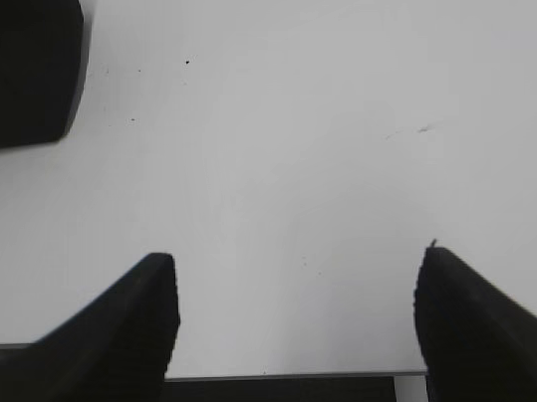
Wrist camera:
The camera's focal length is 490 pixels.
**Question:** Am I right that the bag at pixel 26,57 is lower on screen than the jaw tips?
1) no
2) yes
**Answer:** 1

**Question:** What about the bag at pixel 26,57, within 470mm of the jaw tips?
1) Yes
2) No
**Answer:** 1

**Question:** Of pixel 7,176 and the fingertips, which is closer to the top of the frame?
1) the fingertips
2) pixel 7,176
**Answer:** 2

